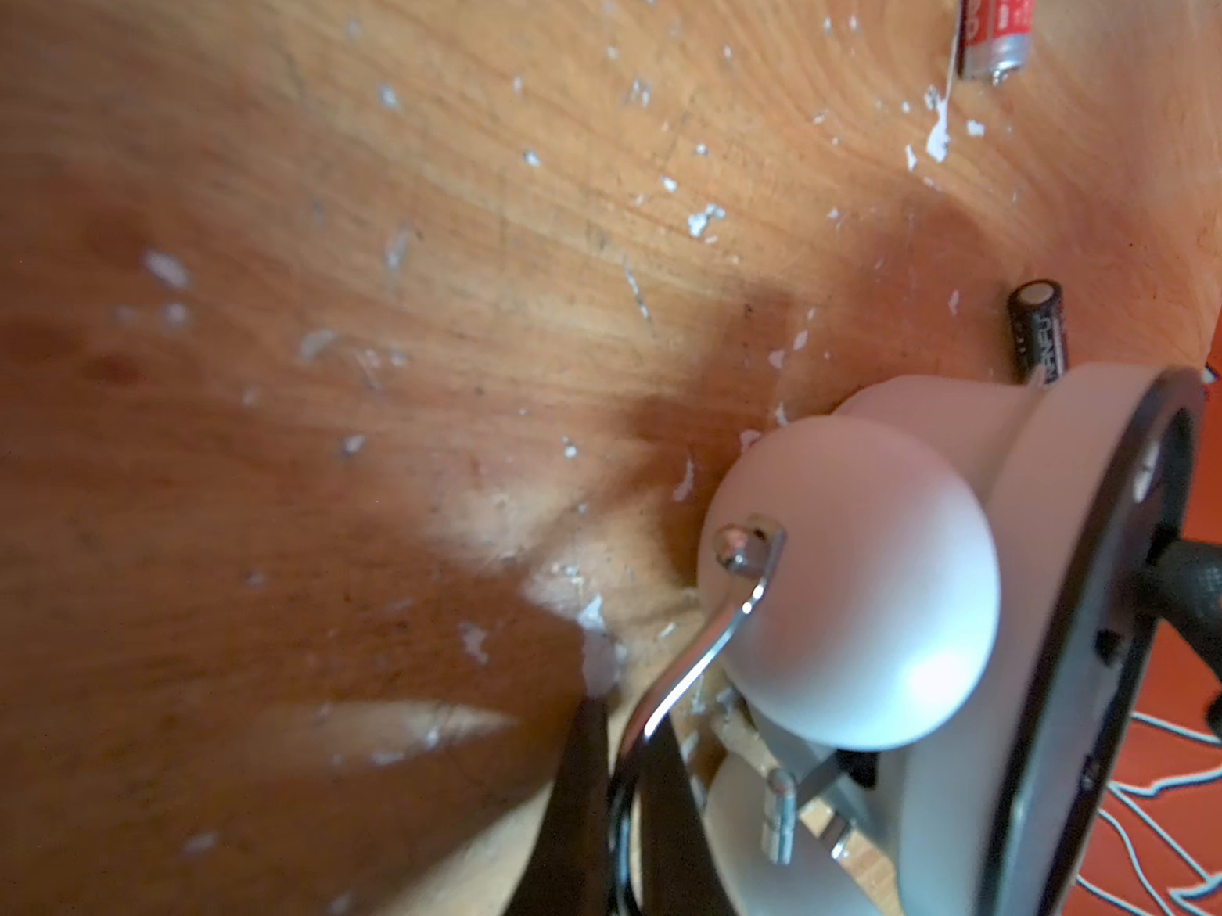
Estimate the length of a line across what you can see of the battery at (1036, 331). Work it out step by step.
True size ≈ 3.1 cm
Edges: (1033, 281), (1040, 371)
Size in the image = sqrt((1040 - 1033)^2 + (371 - 281)^2) = 90 px
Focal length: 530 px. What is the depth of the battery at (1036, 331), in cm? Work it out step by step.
Depth = focal length * true size / size in the image = 530 * 3.1 / 90 = 18.3 cm
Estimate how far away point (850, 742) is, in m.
0.079
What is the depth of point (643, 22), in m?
0.076
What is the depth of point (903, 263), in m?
0.131
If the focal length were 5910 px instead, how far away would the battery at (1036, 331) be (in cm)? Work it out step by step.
Depth = focal length * true size / size in the image = 5910 * 3.1 / 90 = 203.6 cm
